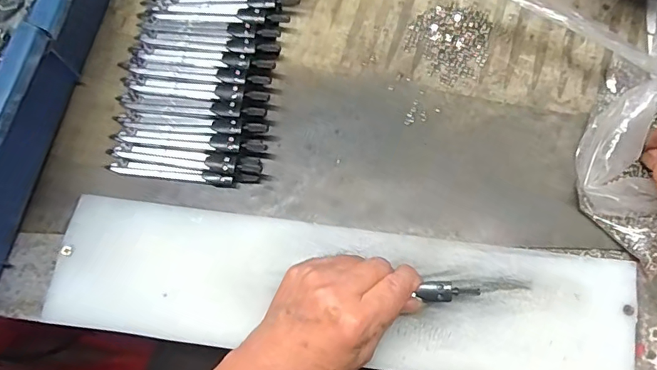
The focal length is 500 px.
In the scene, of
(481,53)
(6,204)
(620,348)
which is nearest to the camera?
(620,348)

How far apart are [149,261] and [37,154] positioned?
117 millimetres

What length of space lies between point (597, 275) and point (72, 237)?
374mm

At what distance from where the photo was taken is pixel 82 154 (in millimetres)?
406

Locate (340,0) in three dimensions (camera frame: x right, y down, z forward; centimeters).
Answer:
(1.2, -15.4, 43.2)

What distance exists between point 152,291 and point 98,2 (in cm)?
23.1

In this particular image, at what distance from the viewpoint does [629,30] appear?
0.39 meters

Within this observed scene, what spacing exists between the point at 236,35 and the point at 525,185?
25.1 centimetres

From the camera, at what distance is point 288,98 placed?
15.89 inches

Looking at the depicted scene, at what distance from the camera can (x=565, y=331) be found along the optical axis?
0.32 meters

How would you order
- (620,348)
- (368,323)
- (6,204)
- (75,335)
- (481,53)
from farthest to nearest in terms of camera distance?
(75,335), (481,53), (6,204), (620,348), (368,323)

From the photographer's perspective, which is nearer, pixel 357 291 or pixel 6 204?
pixel 357 291

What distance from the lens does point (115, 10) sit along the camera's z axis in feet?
1.45

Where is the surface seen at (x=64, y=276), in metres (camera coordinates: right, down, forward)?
(-0.181, 0.065, 0.369)

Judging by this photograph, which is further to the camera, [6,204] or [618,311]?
[6,204]

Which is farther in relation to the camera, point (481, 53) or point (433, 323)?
point (481, 53)

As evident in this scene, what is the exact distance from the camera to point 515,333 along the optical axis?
1.068ft

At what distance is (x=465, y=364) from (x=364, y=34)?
26.9cm

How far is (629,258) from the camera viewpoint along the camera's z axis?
339 millimetres

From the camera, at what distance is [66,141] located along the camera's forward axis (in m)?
0.41

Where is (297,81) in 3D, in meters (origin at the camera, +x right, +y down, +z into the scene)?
(-0.022, -0.081, 0.409)

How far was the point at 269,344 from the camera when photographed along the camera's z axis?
11.84 inches

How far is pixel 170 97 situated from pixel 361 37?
0.517 feet
